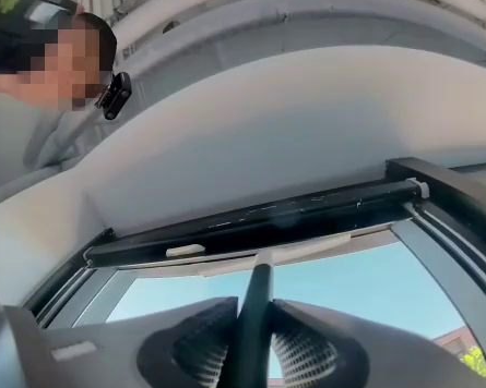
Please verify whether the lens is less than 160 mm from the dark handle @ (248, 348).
Yes.
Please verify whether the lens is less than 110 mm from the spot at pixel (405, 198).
No.
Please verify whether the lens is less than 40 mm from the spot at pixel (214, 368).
No.
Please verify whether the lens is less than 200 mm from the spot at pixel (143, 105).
No.
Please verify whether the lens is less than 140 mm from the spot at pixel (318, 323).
Yes.
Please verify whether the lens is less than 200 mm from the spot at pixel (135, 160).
No.
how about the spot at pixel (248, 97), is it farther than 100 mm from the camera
Yes.
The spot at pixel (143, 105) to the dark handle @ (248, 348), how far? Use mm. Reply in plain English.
Approximately 450 mm.
